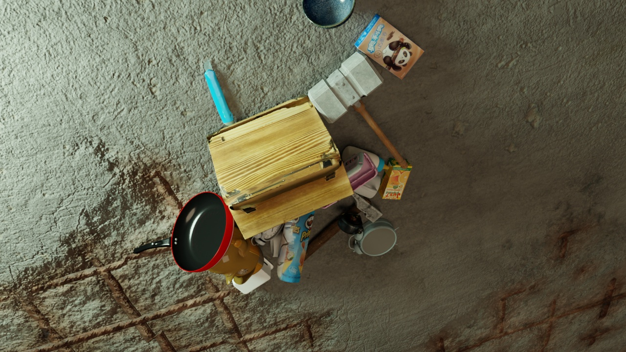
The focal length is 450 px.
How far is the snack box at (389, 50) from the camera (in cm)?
107.8
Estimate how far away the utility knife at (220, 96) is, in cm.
106.4
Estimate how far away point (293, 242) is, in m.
1.218
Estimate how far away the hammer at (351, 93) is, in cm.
111.9
